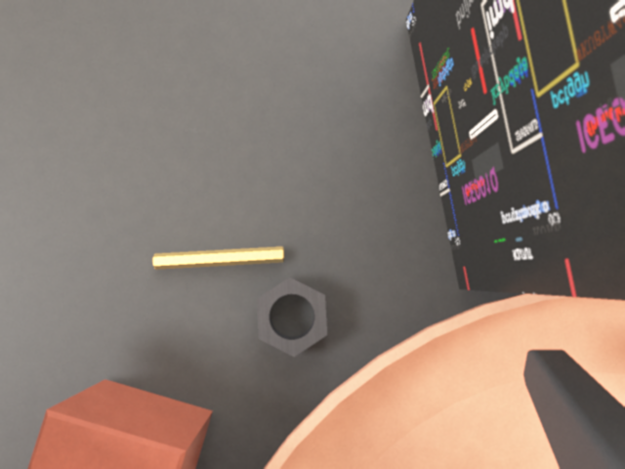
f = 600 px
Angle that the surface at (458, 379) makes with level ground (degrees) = 23
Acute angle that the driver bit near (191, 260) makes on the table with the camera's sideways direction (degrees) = 3
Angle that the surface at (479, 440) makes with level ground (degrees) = 0
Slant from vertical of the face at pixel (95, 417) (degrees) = 0
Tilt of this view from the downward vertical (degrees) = 4
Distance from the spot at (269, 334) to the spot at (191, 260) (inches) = 1
